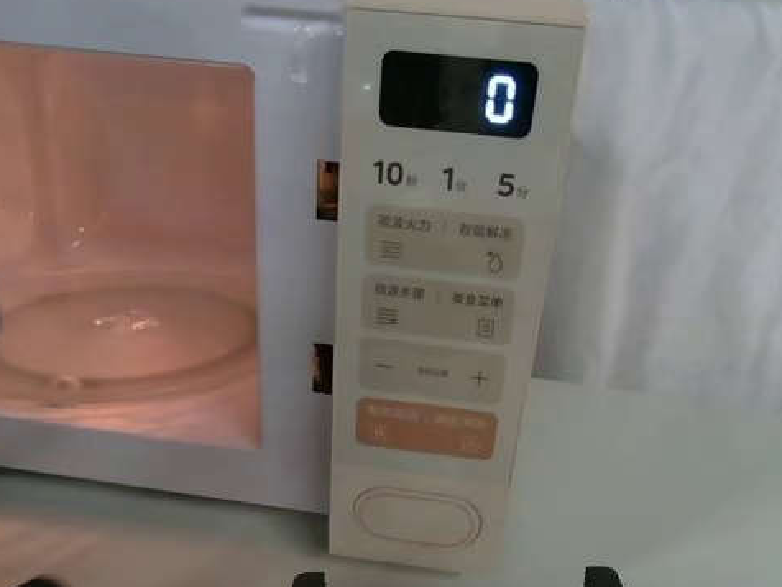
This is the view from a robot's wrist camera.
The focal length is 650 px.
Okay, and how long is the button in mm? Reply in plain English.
58 mm end to end.
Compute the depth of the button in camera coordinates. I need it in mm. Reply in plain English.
Its depth is about 292 mm.
